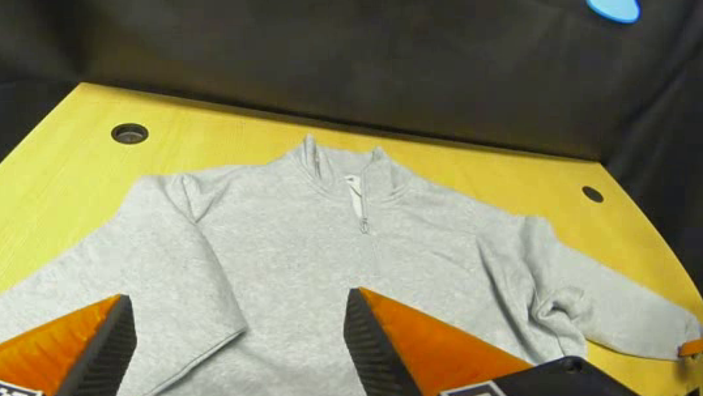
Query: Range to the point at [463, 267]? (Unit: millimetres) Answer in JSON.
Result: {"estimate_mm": 479}
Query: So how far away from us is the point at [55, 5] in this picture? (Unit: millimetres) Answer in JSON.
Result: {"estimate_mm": 418}
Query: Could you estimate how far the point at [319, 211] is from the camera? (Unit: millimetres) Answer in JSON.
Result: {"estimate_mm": 482}
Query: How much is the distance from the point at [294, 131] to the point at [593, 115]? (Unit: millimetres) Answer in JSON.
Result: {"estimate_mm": 558}
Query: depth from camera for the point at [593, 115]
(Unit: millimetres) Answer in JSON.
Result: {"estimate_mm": 686}
